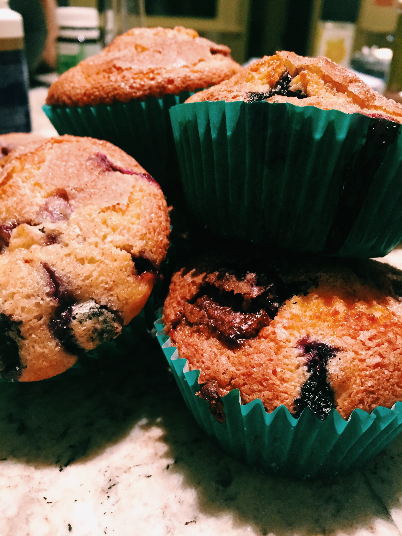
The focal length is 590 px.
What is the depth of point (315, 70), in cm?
16.8
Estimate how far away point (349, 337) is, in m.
0.164
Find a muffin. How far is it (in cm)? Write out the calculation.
Pixel: (138, 92)
Edges: (57, 131), (229, 49)
Size in pixels = √((229 - 57)² + (131 - 49)²) = 191 px
Physical size ≈ 6.9 cm
Distance from the camera = focal length · physical size / size in pixels = 590 · 6.9 / 191 = 21.3 cm
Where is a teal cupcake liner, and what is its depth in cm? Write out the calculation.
Pixel: (129, 131)
Edges: (44, 105), (174, 146)
Size in pixels = √((174 - 44)² + (146 - 105)²) = 136 px
Physical size ≈ 5.0 cm
Distance from the camera = focal length · physical size / size in pixels = 590 · 5.0 / 136 = 21.7 cm
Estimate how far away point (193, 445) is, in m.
0.181
